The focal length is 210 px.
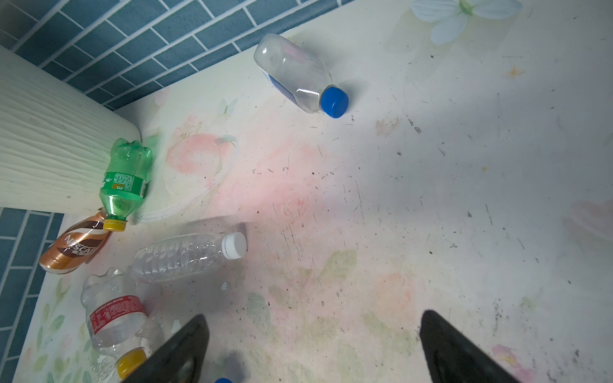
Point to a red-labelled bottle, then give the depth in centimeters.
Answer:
(114, 321), 29.9 centimeters

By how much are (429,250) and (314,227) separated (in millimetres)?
125

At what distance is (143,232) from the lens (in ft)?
1.324

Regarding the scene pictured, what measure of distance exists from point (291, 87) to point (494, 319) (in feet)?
1.004

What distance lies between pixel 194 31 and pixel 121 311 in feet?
1.538

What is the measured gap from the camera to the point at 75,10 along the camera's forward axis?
38.7 cm

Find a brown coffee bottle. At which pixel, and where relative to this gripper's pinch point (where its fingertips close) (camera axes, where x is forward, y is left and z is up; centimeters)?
(74, 249), offset (31.0, 44.4, -3.5)

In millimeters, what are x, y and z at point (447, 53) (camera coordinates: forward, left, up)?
(256, -160, 164)

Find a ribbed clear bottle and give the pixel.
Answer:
(186,255)

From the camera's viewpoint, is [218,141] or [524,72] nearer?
[524,72]

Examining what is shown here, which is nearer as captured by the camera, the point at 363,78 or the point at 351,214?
the point at 351,214

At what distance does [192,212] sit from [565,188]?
454 millimetres

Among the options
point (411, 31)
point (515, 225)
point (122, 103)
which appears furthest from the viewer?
point (122, 103)

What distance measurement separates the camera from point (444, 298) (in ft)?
0.653

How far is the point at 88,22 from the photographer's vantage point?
15.96 inches

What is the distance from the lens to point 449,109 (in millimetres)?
239

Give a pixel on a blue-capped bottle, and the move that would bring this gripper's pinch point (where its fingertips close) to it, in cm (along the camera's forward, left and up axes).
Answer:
(298,76), offset (17.8, 1.6, 19.7)

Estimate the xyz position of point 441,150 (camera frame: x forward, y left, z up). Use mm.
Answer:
(232, -138, 50)

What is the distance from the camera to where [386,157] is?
0.253 meters

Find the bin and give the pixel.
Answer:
[50, 149]

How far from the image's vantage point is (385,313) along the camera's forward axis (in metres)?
0.215

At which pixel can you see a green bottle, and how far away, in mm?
(124,180), 388 mm

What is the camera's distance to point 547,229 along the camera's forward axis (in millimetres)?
183
